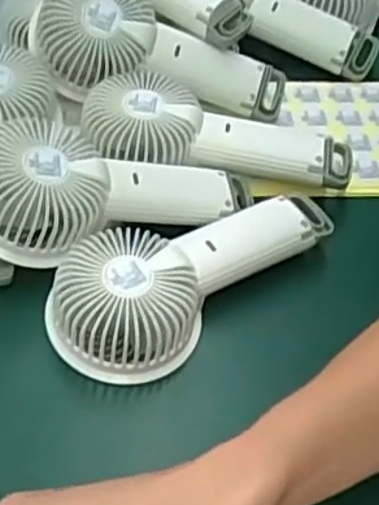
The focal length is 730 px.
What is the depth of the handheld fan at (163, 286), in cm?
43.2
